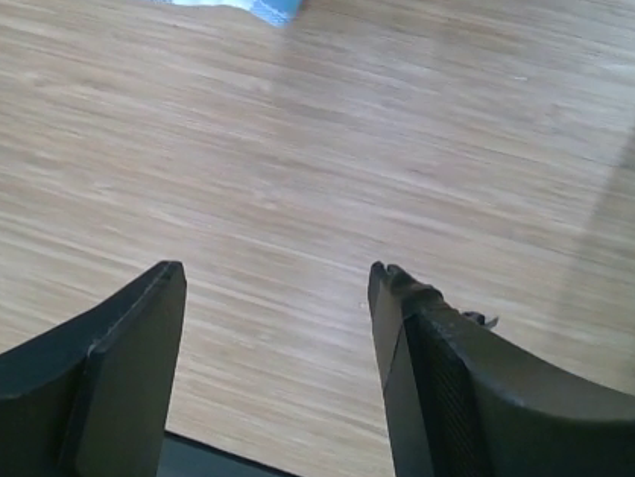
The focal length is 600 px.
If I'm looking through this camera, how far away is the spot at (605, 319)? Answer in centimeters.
24.7 centimeters
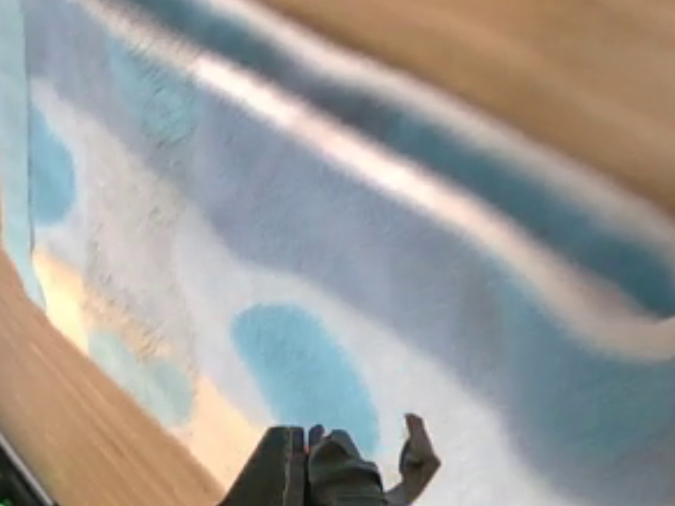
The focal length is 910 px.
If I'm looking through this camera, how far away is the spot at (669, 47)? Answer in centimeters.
13.6 centimeters
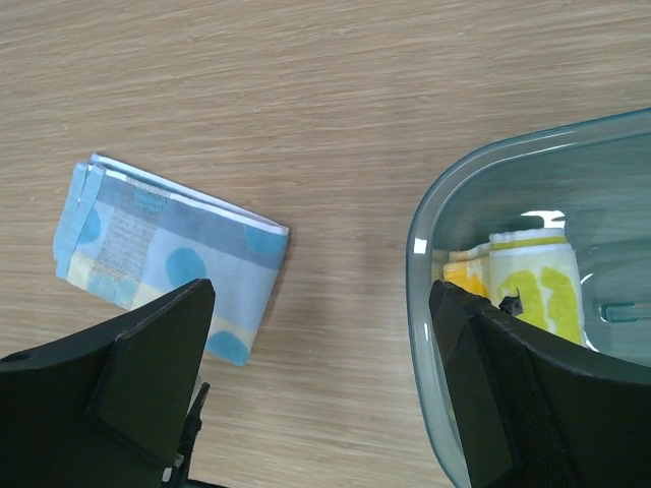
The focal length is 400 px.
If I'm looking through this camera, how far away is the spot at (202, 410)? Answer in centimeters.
40.2 centimeters
